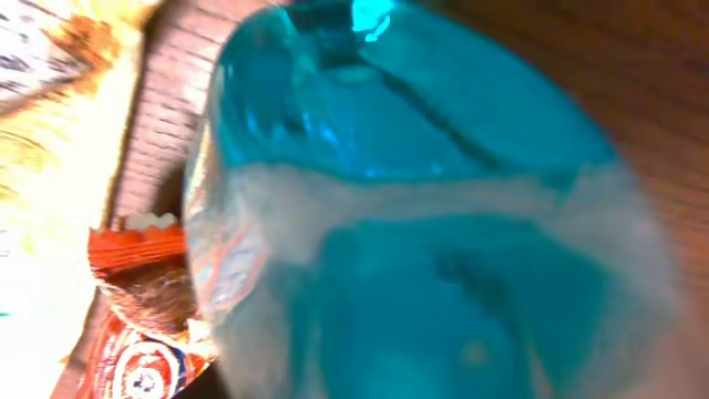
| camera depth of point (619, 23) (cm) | 7 |
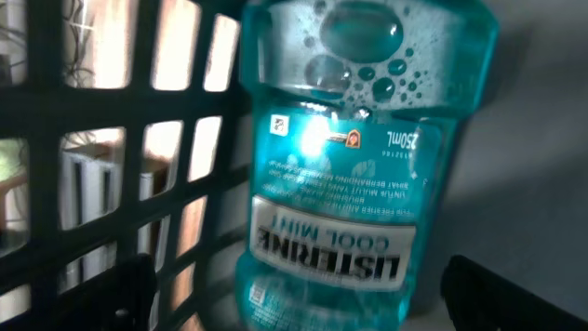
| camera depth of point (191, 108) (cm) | 10 |
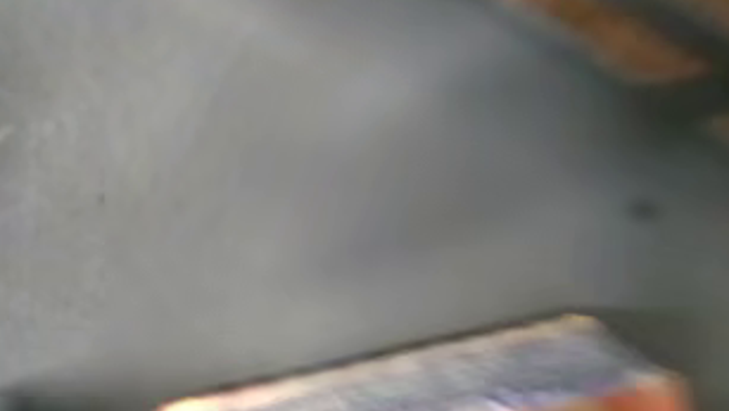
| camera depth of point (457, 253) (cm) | 13 |
